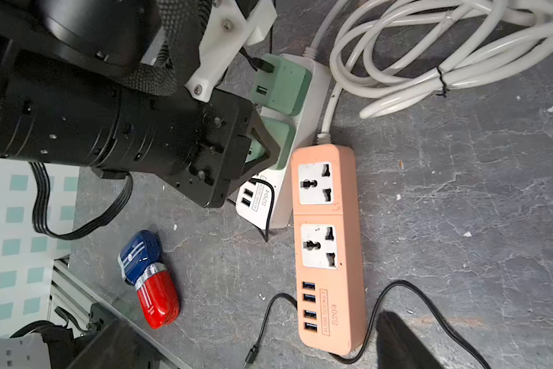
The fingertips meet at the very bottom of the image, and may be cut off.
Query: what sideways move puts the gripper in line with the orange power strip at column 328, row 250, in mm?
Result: right by 63 mm
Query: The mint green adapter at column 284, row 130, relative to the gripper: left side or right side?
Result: right
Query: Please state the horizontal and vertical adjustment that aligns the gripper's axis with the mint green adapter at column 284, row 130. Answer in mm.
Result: right by 28 mm / down by 31 mm
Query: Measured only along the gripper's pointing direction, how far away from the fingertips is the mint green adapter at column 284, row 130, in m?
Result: approximately 0.221 m
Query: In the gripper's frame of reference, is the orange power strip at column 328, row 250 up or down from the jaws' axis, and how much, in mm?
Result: down by 107 mm
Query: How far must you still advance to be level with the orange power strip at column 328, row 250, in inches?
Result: approximately 6.3 in
